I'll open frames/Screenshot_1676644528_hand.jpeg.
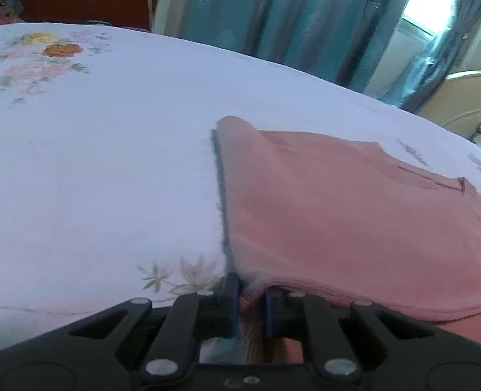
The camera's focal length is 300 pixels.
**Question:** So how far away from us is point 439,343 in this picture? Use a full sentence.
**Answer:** Looking through the camera, point 439,343 is about 6 cm away.

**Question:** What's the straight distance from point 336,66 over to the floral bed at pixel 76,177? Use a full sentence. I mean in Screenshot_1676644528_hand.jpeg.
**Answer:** Point 336,66 and the floral bed at pixel 76,177 sit about 124 cm from each other.

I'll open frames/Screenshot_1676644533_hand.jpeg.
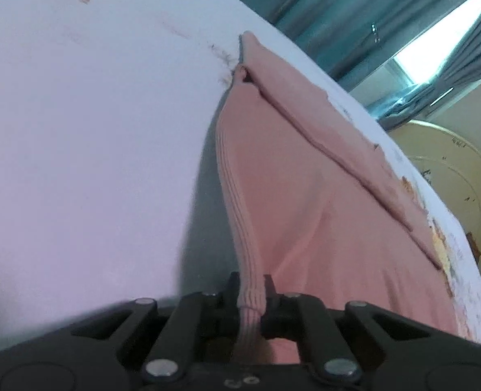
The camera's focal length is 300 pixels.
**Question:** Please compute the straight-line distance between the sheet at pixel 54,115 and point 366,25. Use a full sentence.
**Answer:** In the real scene, the sheet at pixel 54,115 and point 366,25 are separated by 152 cm, point to point.

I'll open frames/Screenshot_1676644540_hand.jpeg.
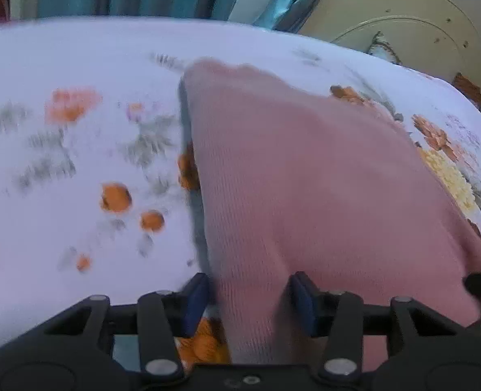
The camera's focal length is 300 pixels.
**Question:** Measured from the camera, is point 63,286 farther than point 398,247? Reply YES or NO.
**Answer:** NO

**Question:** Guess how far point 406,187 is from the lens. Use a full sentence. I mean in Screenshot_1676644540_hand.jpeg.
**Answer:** Point 406,187 appears at a camera distance of 25 cm.

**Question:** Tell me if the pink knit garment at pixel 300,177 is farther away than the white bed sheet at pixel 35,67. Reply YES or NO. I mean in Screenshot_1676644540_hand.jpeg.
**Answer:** NO

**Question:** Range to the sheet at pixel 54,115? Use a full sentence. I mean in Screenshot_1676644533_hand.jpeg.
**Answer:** The estimated depth of the sheet at pixel 54,115 from the camera is 13 cm.

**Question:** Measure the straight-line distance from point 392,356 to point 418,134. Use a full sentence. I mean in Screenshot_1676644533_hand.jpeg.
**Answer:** Going straight from point 392,356 to point 418,134 covers 185 cm.

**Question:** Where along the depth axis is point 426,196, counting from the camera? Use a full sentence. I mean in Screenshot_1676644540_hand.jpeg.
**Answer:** The distance between the camera and point 426,196 comes out to 25 cm.

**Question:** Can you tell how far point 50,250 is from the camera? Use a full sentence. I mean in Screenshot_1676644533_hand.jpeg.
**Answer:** Point 50,250 appears at a camera distance of 10 cm.

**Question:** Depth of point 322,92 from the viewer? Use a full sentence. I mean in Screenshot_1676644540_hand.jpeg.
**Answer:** Relative to the camera, point 322,92 sits at a depth of 38 cm.

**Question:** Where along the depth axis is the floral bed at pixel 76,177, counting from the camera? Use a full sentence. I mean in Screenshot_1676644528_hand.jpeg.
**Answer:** The photo places the floral bed at pixel 76,177 at a depth of 18 cm.

